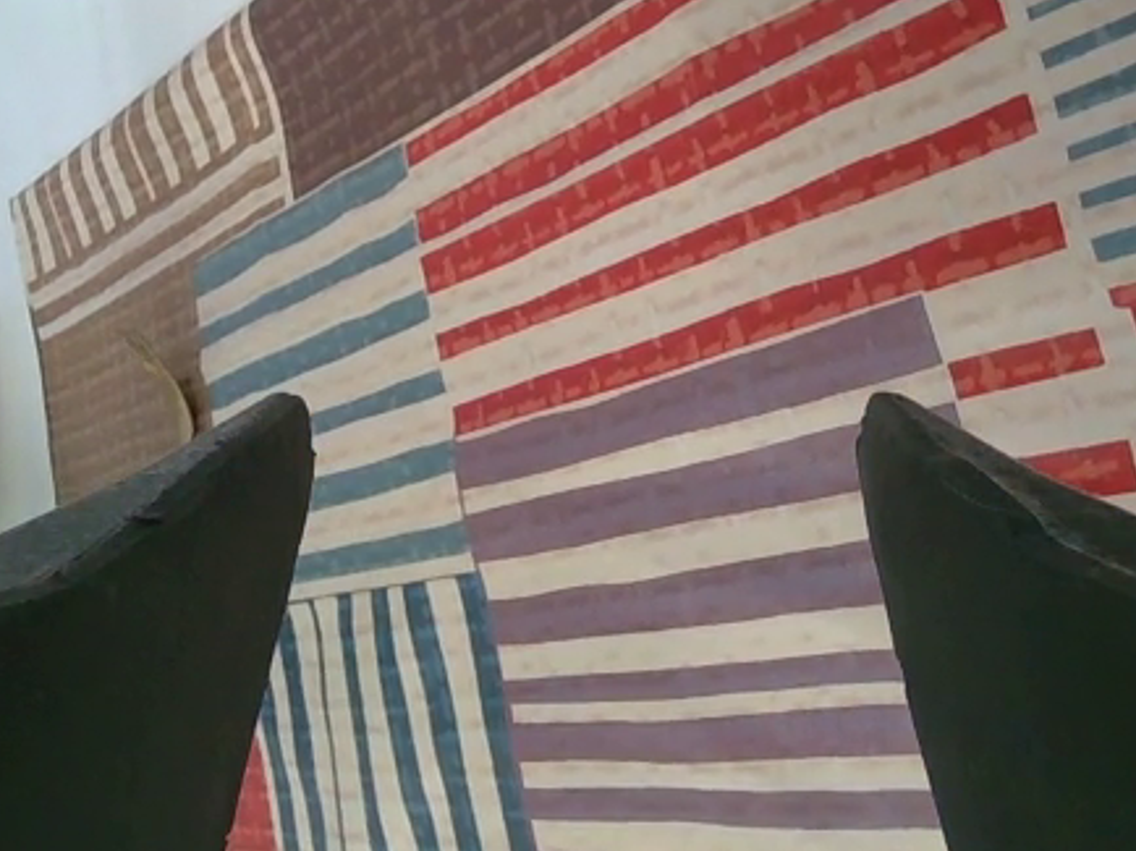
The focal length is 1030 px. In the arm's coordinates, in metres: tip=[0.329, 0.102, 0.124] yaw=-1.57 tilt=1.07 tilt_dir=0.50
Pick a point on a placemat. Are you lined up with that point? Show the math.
Placemat: at (933, 35)
Where the gripper would land if lowered vertically: (911, 363)
Offset right in the image ≈ 0.004 m
Offset up in the image ≈ 0.076 m
Image right, in the arm's axes = (cos(yaw), sin(yaw)) = (cos(-1.57), sin(-1.57)) = (0.001, -1.000)
Image up, in the arm's axes = (-sin(yaw), cos(yaw)) = (1.000, 0.001)
Move = offset right × image right + offset up × image up = 0.004 × (0.001, -1.000) + 0.076 × (1.000, 0.001) = (0.076, -0.004) m
Goal = tip + move = (0.329, 0.102) + (0.076, -0.004) = (0.405, 0.098) m
Distance to move = √(0.076² + (-0.004)²) = 0.076 m
Lined up (within 0.02 m)? 0.076 ≥ 0.02, so no
